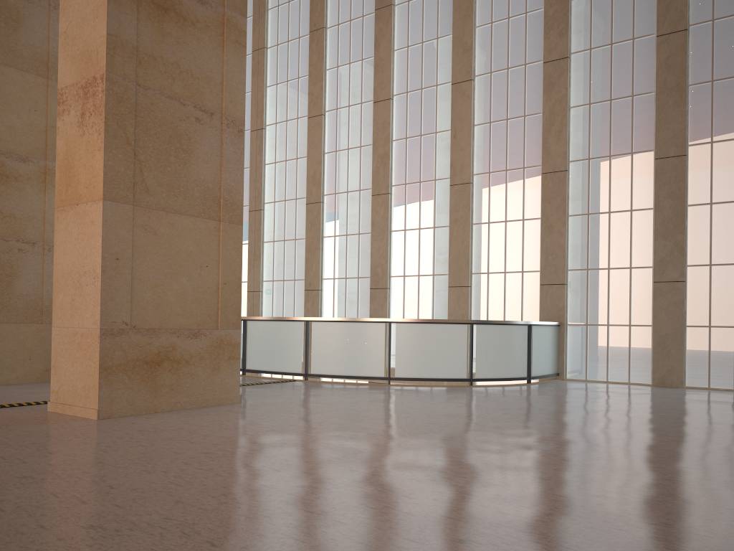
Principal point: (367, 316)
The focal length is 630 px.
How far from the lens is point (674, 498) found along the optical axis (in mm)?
6008

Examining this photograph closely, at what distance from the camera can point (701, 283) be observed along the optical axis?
686 inches

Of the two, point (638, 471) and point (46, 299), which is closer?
point (638, 471)

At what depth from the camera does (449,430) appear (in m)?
9.66

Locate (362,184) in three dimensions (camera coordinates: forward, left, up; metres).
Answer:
(24.28, 0.18, 5.09)

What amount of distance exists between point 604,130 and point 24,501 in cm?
1833

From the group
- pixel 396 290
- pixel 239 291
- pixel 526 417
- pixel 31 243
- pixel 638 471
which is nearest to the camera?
pixel 638 471

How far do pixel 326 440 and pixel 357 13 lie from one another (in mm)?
20842

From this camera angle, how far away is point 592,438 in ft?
30.1

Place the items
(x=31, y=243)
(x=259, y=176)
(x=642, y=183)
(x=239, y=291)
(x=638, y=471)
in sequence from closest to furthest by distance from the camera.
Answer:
1. (x=638, y=471)
2. (x=239, y=291)
3. (x=31, y=243)
4. (x=642, y=183)
5. (x=259, y=176)

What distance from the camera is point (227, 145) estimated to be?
483 inches

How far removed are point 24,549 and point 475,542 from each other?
10.5 feet

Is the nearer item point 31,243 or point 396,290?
point 31,243

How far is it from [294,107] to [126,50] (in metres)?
16.5

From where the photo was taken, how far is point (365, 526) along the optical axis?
16.4ft

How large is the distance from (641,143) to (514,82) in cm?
472

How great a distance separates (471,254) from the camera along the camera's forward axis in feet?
70.5

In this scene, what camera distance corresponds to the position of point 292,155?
2643cm

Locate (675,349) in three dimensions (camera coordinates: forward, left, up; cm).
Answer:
(1763, -858, -89)

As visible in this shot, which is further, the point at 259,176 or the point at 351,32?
the point at 259,176

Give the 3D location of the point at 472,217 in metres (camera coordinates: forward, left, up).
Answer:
(21.51, -3.56, 3.39)

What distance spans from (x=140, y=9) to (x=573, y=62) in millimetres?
13801

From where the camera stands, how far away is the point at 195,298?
38.4 ft
